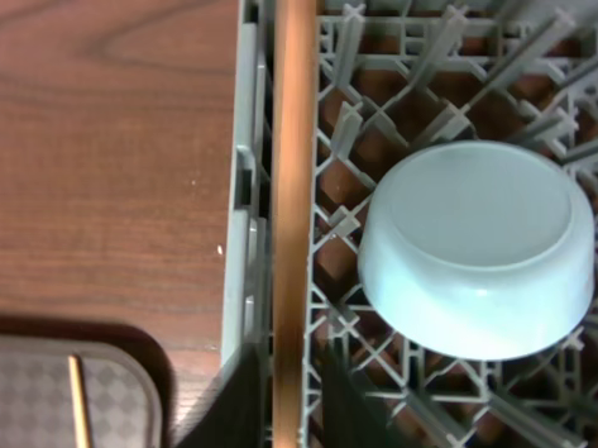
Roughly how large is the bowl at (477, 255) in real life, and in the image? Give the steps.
Physical size ≈ 10.7 cm
Opposite edges: (475, 141), (475, 358)
Size in the image = 358 - 141 = 217 px
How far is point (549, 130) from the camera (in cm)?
20.9
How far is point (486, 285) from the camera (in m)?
0.173
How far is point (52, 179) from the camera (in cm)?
30.7
